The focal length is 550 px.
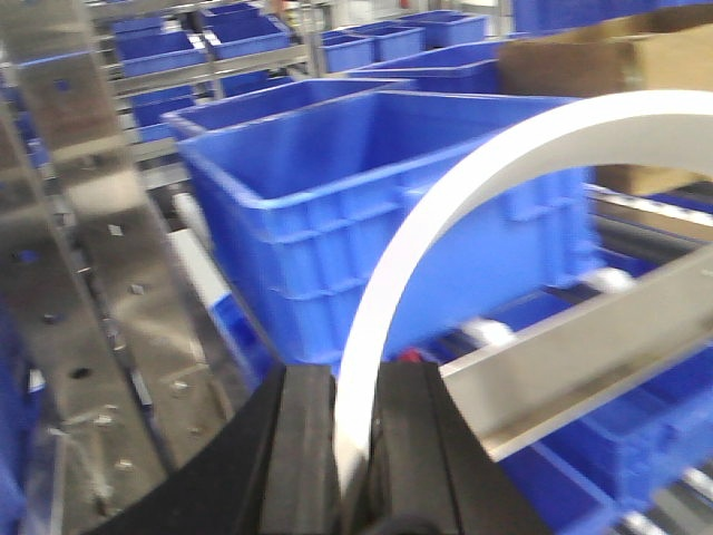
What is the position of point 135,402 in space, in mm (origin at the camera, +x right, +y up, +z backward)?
(-176, -130, -466)

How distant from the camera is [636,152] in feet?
0.442

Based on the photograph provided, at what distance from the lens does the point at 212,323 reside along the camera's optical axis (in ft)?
1.629

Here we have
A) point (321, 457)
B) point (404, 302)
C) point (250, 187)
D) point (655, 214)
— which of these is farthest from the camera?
point (250, 187)

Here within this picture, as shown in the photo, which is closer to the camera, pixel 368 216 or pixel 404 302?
pixel 368 216

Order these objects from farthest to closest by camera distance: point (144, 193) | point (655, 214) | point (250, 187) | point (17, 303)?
point (250, 187), point (655, 214), point (144, 193), point (17, 303)

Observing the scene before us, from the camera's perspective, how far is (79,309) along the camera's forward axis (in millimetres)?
422

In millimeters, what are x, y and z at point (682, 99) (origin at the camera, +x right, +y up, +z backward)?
(74, 33, -122)

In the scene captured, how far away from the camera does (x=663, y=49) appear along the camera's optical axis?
0.674m

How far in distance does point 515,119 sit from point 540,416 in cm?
28.5

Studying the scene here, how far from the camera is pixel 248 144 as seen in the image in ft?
2.596

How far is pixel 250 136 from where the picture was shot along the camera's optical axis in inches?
30.94

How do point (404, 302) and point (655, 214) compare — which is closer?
point (404, 302)

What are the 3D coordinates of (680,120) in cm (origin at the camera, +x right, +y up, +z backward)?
(7.4, 2.8, -12.2)

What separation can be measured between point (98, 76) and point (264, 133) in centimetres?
42.9

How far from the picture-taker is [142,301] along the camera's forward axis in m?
0.458

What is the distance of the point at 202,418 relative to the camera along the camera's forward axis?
0.482m

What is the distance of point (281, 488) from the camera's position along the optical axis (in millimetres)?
78

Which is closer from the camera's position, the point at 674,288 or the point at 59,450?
the point at 59,450

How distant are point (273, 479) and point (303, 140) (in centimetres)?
78.4

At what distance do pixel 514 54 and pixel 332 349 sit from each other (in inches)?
26.09

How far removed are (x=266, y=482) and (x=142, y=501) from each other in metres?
0.017

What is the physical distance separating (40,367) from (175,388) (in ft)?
0.347
